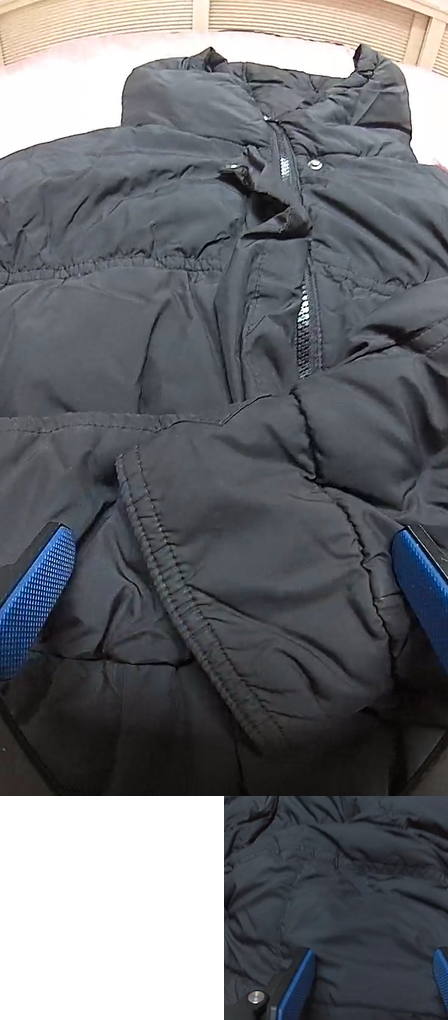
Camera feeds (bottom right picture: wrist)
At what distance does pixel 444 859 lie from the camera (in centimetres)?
15.0

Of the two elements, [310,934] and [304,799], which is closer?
[310,934]

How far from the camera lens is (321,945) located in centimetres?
13.1

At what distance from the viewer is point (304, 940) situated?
136 millimetres

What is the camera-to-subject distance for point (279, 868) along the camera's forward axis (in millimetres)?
159

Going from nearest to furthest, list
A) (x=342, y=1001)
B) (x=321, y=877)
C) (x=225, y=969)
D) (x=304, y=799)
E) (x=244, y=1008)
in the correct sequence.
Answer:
(x=244, y=1008) → (x=342, y=1001) → (x=321, y=877) → (x=225, y=969) → (x=304, y=799)

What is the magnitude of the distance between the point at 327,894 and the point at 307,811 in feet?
0.496

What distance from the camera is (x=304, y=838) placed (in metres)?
0.175

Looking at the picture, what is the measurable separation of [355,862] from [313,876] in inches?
1.35

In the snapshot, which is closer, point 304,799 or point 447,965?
point 447,965

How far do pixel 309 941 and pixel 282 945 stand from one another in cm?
2.1

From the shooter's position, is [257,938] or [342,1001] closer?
[342,1001]

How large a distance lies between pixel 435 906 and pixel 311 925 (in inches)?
3.06

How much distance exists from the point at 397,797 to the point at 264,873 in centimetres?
12.1

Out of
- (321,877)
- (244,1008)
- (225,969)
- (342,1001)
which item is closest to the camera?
(244,1008)

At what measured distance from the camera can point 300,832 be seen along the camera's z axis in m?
0.180

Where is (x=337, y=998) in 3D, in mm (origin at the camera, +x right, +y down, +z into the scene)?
(0, 51, 124)

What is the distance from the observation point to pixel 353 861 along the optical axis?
0.164 m

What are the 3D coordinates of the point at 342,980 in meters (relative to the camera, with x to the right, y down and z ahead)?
(0.003, 0.041, 0.125)

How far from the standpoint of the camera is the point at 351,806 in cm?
21.2

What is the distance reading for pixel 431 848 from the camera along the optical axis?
0.151 meters

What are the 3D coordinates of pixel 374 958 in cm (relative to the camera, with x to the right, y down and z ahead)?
(2.0, 2.8, 12.3)
